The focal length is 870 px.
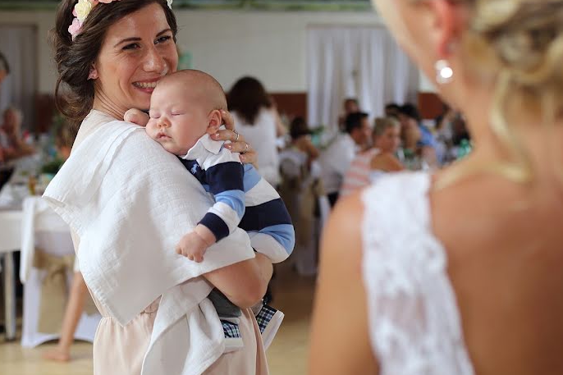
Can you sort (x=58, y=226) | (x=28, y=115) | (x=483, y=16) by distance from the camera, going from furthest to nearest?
(x=28, y=115), (x=58, y=226), (x=483, y=16)

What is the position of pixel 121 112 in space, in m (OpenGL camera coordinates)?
(-0.37, 0.17, -1.99)

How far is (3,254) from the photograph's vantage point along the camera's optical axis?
6412mm

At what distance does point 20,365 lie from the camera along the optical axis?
5287 mm

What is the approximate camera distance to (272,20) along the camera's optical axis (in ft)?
56.8

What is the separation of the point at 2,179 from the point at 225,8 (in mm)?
9648

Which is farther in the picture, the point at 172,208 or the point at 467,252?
the point at 172,208

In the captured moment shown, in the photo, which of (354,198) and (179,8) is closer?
(354,198)

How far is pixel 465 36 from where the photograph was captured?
91 cm

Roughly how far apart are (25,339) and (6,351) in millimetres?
162

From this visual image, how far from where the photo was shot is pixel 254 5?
17.2 metres

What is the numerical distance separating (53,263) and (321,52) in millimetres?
12749

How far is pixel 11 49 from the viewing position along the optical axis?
16.5m

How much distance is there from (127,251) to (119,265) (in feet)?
0.10

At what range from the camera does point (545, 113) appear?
87 centimetres

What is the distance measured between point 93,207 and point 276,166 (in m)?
5.28

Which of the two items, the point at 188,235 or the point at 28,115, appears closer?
the point at 188,235

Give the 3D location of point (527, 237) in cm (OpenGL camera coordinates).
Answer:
(25, -5, -89)

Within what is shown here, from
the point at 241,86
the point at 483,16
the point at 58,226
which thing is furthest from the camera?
the point at 241,86

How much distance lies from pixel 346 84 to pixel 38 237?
12.9m

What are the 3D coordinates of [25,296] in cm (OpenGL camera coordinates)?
(-167, -71, -569)

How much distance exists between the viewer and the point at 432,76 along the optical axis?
0.97 metres

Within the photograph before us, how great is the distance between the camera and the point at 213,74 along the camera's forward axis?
1700cm
